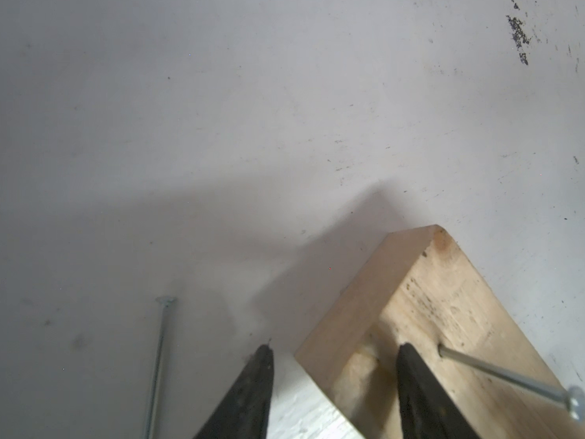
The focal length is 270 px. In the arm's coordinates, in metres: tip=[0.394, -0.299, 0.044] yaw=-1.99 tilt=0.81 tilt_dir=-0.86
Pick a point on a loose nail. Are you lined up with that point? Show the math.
Loose nail: pixel (158, 364)
Going straight down, the gripper lands at: (332, 356)
Gap right in the image ≈ -0.058 m
Gap up in the image ≈ -0.004 m
Image right, in the arm's axes = (cos(yaw), sin(yaw)) = (cos(-1.99), sin(-1.99)) = (-0.407, -0.913)
Image up, in the arm's axes = (-sin(yaw), cos(yaw)) = (0.913, -0.407)
Move = gap right × image right + gap up × image up = -0.058 × (-0.407, -0.913) + (-0.004) × (0.913, -0.407) = (0.020, 0.055) m
Goal = tip + move = (0.394, -0.299) + (0.020, 0.055) = (0.414, -0.244) m
Length of the move = √(0.020² + 0.055²) = 0.059 m
Lined up (within 0.02 m)? 0.059 ≥ 0.02, so no
